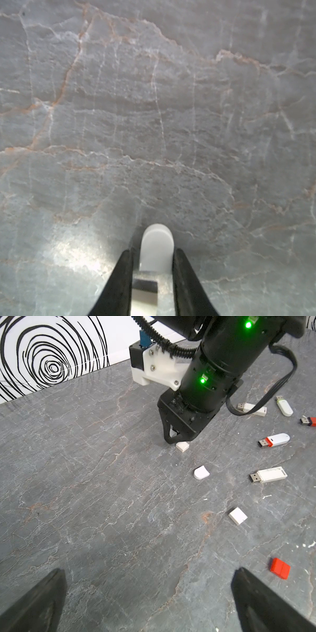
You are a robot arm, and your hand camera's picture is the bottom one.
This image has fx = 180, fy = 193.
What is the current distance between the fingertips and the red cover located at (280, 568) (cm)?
20.4 centimetres
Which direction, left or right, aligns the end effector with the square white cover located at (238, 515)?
right
